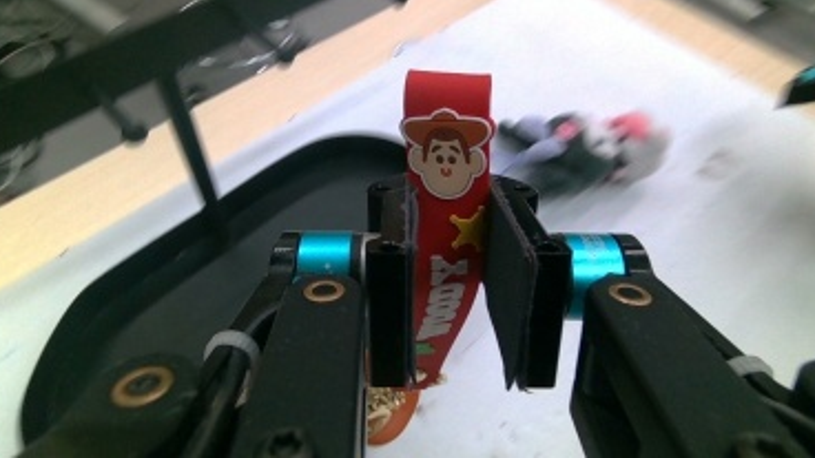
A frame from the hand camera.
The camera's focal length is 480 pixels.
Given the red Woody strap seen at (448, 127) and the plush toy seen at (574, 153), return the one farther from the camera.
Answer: plush toy
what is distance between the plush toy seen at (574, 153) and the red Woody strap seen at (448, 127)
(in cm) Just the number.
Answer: 31.1
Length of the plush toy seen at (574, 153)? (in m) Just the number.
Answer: 0.124
